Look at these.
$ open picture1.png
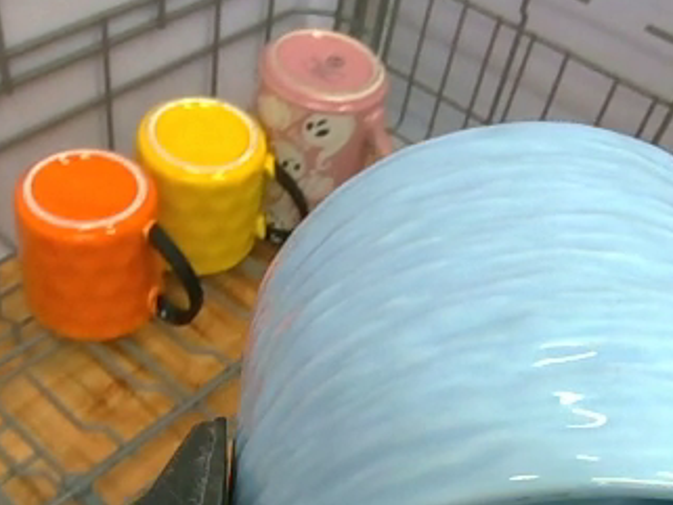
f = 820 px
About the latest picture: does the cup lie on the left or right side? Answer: left
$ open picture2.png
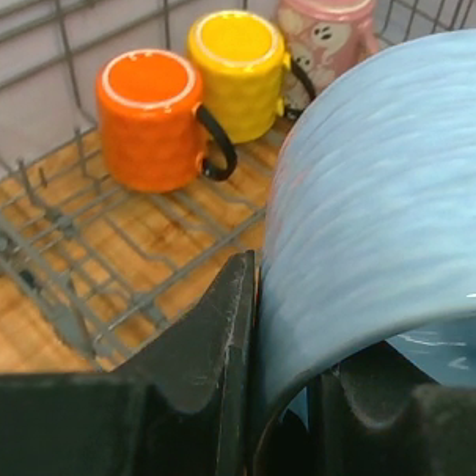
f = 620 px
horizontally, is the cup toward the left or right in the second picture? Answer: left
